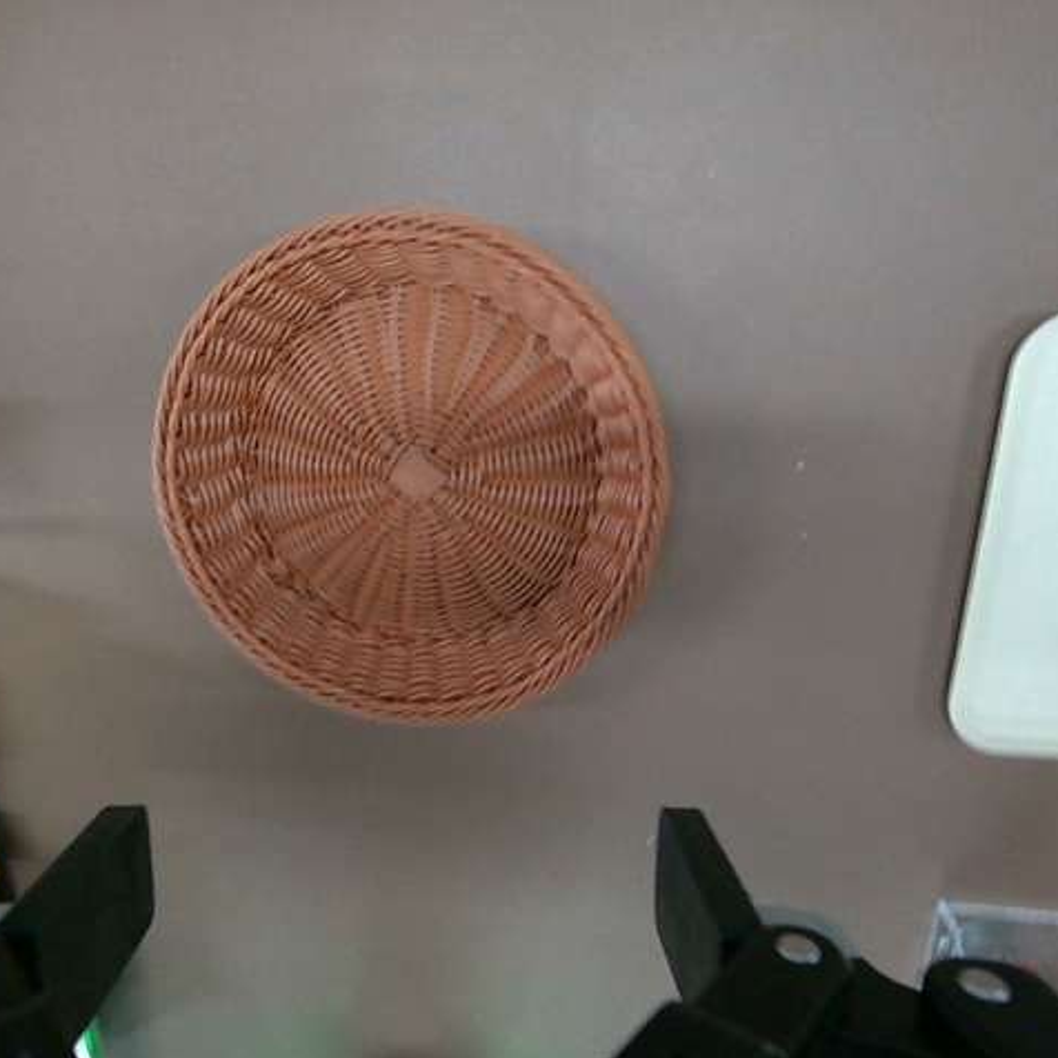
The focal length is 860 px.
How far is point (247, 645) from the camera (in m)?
0.525
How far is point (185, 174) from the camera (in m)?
0.502
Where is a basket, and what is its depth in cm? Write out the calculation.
Location: (412, 443)
Edges: (154, 466), (665, 466)
Apparent size = 665 - 154 = 511 px
Real size: about 29.0 cm
Distance = focal length * real size / apparent size = 860 * 29.0 / 511 = 48.8 cm
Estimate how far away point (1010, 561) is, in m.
0.506
